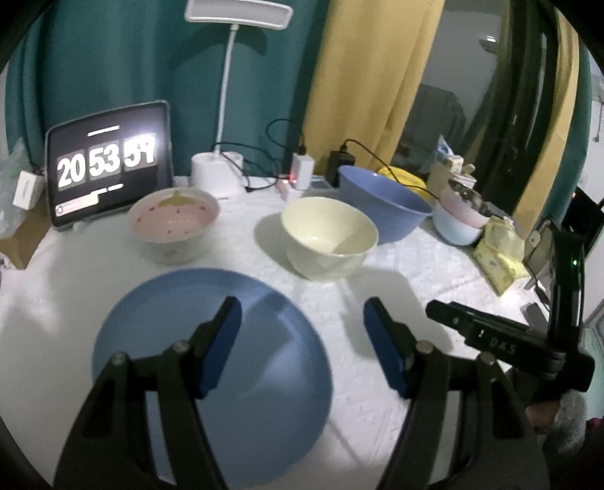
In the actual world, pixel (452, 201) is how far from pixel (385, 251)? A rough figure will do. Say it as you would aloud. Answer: Seven inches
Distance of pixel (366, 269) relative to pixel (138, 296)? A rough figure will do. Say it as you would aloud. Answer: Eleven inches
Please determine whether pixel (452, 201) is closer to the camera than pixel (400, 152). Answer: Yep
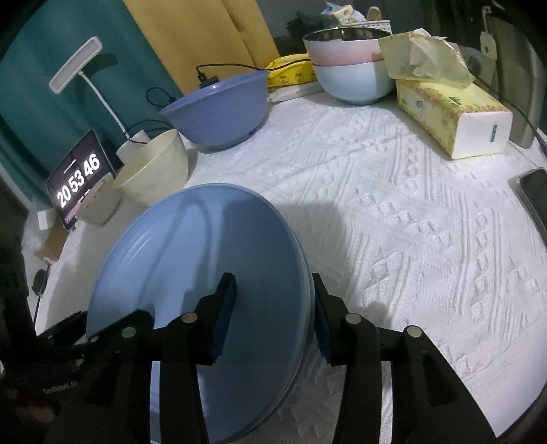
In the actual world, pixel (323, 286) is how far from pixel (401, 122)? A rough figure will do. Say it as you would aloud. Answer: Eight inches
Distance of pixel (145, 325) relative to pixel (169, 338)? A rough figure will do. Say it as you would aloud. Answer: Three inches
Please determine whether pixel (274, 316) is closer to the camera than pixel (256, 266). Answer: Yep
